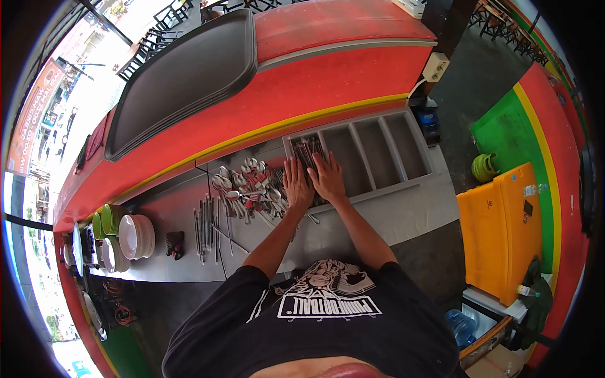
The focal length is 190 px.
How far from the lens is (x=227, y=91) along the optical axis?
0.985ft

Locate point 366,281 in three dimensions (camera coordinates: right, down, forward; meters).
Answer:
(0.147, 0.204, 0.377)

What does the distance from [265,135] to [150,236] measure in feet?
2.491

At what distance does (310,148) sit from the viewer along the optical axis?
646mm

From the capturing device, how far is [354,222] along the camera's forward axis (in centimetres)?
49.8

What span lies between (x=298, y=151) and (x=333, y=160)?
0.124m

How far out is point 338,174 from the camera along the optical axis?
1.936 feet

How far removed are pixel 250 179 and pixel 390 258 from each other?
0.537m

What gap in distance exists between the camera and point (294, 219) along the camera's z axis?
1.725ft

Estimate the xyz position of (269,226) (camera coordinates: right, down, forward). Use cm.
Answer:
(-11.6, 13.8, 71.0)

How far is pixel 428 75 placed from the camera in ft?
1.413

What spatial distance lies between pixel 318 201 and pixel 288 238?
17.2cm

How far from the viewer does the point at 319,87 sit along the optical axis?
0.508 m

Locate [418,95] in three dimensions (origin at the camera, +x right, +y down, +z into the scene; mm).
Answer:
(470, -375, 594)

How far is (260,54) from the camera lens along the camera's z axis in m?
0.362

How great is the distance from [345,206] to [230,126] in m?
0.449

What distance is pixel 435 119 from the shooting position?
58.2 cm
